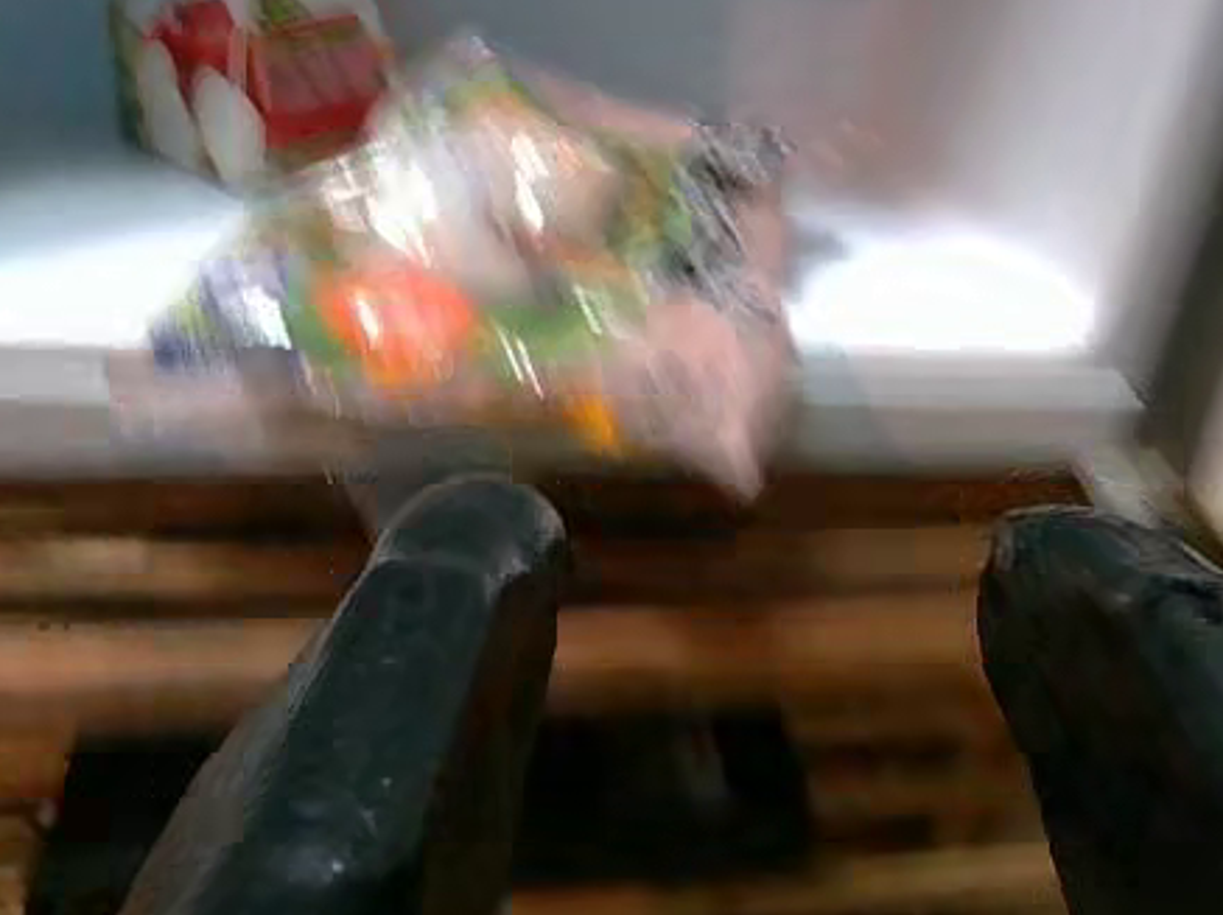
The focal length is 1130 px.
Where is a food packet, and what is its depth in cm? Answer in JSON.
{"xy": [533, 256], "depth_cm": 23.4}
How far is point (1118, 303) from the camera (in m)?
0.290
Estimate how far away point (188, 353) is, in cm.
21.1
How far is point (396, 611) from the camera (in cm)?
6.9
